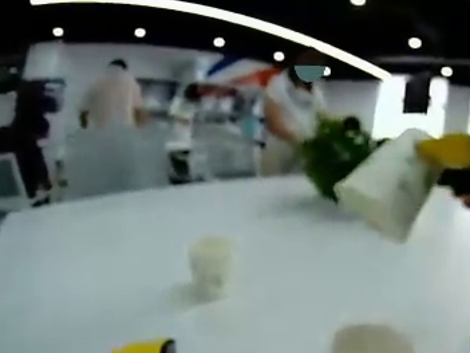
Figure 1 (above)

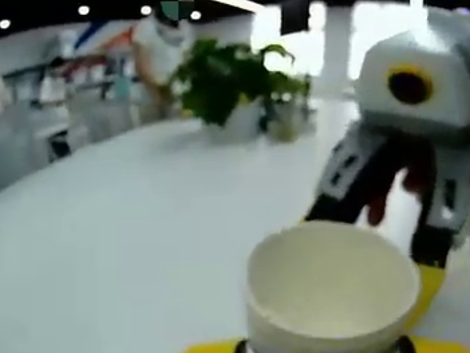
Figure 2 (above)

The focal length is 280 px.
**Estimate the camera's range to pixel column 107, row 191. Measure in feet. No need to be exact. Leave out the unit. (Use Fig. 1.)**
4

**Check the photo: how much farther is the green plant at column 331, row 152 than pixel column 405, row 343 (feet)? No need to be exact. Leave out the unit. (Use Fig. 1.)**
2

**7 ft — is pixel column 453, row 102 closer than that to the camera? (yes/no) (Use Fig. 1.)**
no

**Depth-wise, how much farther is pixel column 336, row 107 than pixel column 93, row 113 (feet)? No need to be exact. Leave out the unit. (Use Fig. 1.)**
14

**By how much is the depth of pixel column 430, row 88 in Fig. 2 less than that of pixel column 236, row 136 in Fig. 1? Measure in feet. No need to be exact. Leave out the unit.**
10

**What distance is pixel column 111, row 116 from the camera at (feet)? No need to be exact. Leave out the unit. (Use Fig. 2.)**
8

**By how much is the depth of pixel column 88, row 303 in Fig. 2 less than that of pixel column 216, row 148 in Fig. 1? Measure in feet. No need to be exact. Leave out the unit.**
9

